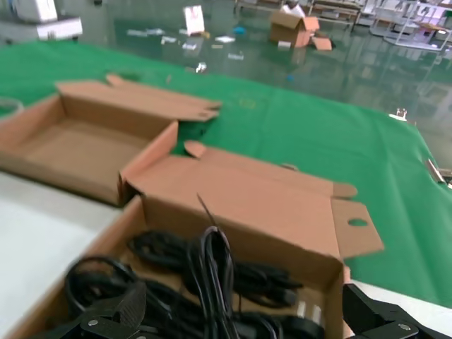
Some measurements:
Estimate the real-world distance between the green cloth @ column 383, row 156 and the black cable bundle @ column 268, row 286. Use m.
0.436
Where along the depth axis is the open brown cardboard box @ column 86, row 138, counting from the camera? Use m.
0.503
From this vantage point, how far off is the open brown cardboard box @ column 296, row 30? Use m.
3.861
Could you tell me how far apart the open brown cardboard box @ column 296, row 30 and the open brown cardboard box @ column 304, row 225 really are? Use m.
4.162
